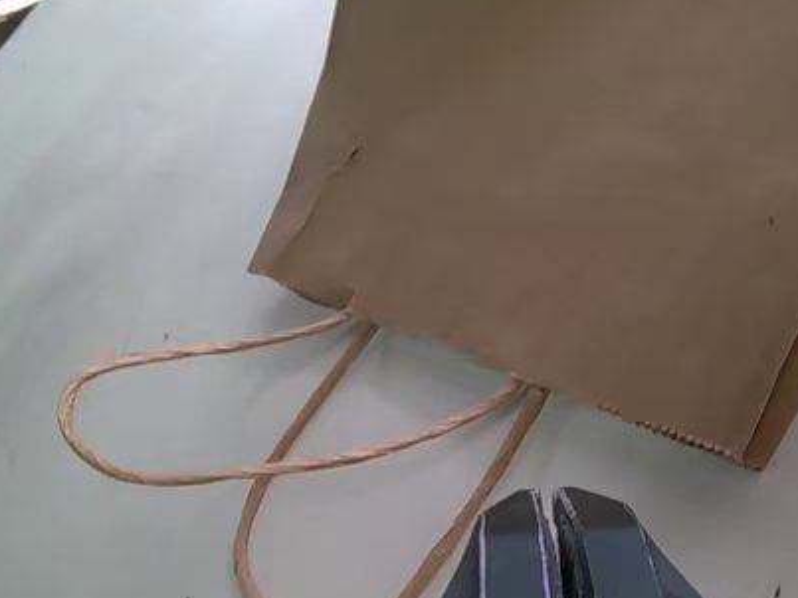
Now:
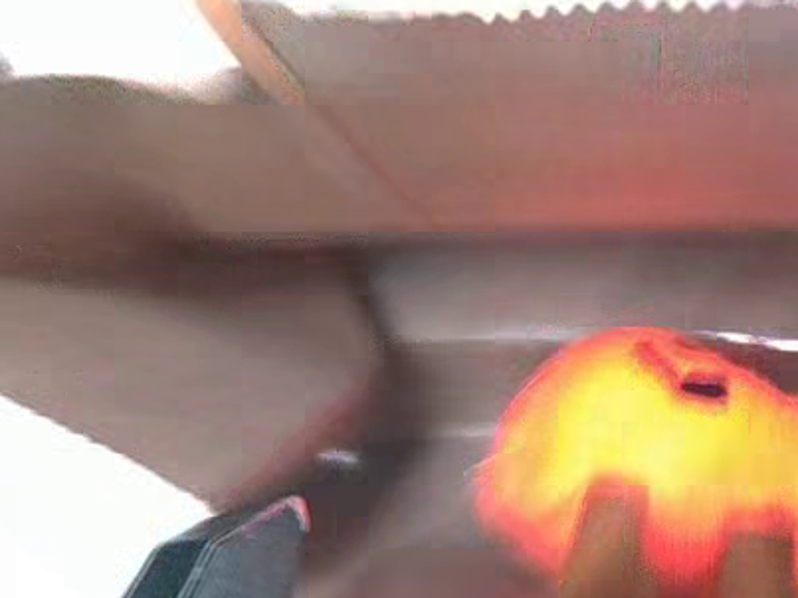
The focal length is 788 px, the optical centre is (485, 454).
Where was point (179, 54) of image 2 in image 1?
out of view
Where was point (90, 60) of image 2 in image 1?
out of view
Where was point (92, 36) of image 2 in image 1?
out of view
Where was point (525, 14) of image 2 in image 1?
out of view
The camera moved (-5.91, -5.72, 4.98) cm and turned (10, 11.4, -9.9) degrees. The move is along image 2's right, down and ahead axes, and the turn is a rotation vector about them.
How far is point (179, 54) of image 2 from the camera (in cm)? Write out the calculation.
Match in image 1: out of view, so can't triangulate
Depth ≈ 7.9 cm
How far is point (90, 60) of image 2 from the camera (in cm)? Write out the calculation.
Match in image 1: out of view, so can't triangulate
Depth ≈ 8.0 cm
